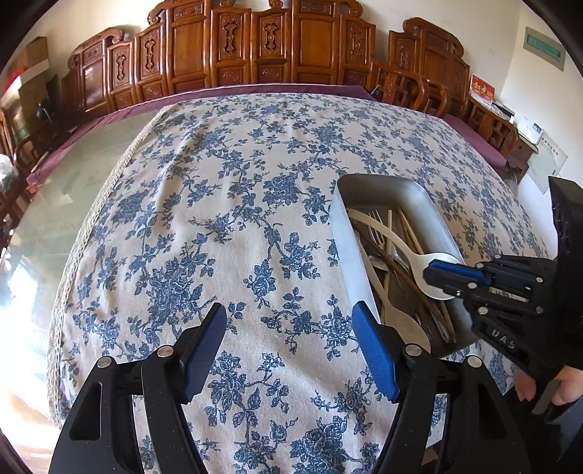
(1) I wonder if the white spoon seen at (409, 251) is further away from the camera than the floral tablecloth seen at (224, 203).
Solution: no
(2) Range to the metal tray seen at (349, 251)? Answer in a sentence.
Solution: The estimated depth of the metal tray seen at (349, 251) from the camera is 8.0 inches.
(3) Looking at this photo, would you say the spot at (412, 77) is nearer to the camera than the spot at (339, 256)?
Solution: no
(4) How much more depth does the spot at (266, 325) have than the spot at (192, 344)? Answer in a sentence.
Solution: In this image, the spot at (266, 325) is behind the spot at (192, 344) by roughly 4.4 inches.
